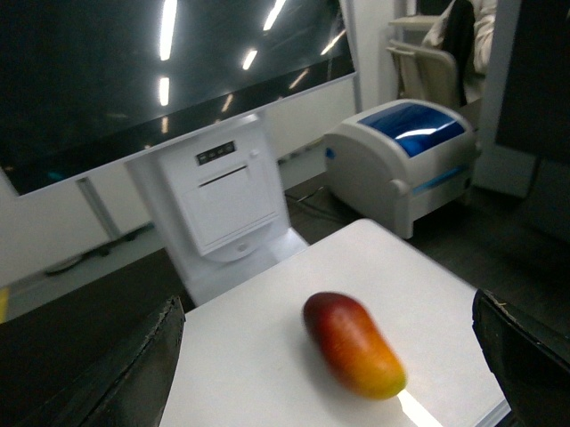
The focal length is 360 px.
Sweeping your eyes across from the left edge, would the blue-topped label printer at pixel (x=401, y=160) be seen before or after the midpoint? after
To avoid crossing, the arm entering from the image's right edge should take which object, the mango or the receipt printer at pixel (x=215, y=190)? the mango
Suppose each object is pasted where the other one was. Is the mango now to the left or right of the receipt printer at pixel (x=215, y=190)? left
